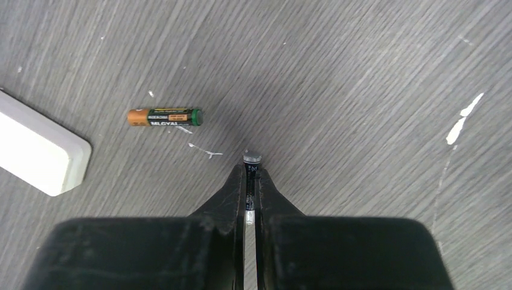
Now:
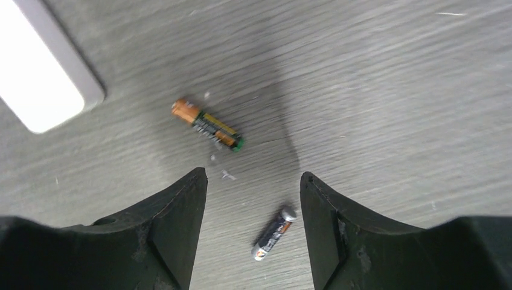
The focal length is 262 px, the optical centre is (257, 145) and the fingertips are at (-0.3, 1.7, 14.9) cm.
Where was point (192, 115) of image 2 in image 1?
[144, 115]
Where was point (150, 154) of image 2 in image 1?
[147, 174]
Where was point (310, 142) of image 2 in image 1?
[259, 71]
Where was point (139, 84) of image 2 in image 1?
[105, 120]
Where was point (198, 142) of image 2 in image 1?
[171, 139]
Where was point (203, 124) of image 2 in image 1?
[155, 117]
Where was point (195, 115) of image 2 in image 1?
[146, 114]
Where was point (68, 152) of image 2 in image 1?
[99, 206]
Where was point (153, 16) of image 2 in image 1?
[83, 64]
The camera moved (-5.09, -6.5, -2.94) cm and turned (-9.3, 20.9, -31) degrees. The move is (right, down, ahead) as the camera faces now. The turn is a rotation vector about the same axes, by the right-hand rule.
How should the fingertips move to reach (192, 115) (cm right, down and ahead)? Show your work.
In image 1: (144, 115)
Lens distortion: small
Corrected for the turn = (144, 115) rotated by (9.3, -20.9, 31) degrees = (56, -45)
Shift in y = -45 - 115 = -160 px
Pixels from centre = -45 - 145 = -190 px
Depth = (focal length · move down - pixels from centre · move ahead) / shift = (262 · (-6.5) - (-190) · (-2.94)) / (-160) = (-1703 - 558.6) / (-160) = -2261.6 / (-160) = 14.1 cm
Right of the camera = (x - centre x) · depth / focal length = (192 - 257) · 14.1 / 262 = -3.5 cm
Down from the camera = (y - centre y) · depth / focal length = (115 - 145) · 14.1 / 262 = -1.6 cm
From the fingertips = (right, down, depth) - fingertips = (-3.5, -1.6, 14.1) - (-0.3, 1.7, 14.9) = (-3.2, -3.3, -0.8) cm
Between the fingers? no
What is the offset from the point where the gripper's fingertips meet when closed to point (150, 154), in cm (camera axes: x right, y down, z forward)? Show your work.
In image 1: (147, 174)
Lens distortion: small
Corrected for the turn = (147, 174) rotated by (9.3, -20.9, 31) degrees = (23, 26)
Shift in y = 26 - 154 = -128 px
Pixels from centre = 26 - 145 = -119 px
Depth = (focal length · move down - pixels from centre · move ahead) / shift = (262 · (-6.5) - (-119) · (-2.94)) / (-128) = (-1703 - 349.86) / (-128) = -2052.86 / (-128) = 16.0 cm
Right of the camera = (x - centre x) · depth / focal length = (150 - 257) · 16.0 / 262 = -6.5 cm
Down from the camera = (y - centre y) · depth / focal length = (154 - 145) · 16.0 / 262 = 0.5 cm
From the fingertips = (right, down, depth) - fingertips = (-6.5, 0.5, 16.0) - (-0.3, 1.7, 14.9) = (-6.2, -1.2, 1.1) cm
Between the fingers? no
